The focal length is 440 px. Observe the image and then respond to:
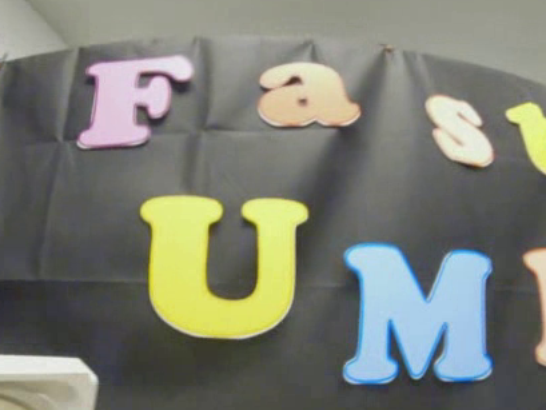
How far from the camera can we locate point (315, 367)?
2.577 feet

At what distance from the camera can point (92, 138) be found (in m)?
1.020

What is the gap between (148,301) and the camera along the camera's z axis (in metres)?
0.811

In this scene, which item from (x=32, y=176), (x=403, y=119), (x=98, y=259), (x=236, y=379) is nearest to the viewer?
(x=236, y=379)

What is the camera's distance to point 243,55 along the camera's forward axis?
3.797 feet

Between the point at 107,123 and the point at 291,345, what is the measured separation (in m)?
0.760

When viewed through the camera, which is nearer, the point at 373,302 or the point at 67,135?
the point at 373,302

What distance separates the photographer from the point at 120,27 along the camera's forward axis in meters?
2.696

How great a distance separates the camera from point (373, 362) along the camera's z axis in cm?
79.5

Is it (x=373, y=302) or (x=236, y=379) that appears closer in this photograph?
(x=236, y=379)

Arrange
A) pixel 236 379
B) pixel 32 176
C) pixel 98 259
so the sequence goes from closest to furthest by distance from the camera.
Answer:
1. pixel 236 379
2. pixel 98 259
3. pixel 32 176

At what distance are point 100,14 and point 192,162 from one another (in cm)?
231.5

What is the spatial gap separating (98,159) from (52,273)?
13.37 inches

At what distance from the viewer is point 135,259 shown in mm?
851

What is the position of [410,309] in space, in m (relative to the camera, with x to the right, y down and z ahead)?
(0.298, 0.222, 0.846)

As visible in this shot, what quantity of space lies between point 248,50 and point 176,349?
36.65 inches

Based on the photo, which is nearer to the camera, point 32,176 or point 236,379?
point 236,379

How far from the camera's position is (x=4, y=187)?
3.073 ft

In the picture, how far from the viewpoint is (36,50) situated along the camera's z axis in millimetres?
2388

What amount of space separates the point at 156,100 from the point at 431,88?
2.462 feet

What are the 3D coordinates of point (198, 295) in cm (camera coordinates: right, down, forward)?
(-14.8, 20.5, 82.0)

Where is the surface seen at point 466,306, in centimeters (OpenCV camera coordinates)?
(43.8, 20.9, 85.2)

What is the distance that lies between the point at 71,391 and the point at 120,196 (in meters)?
0.647
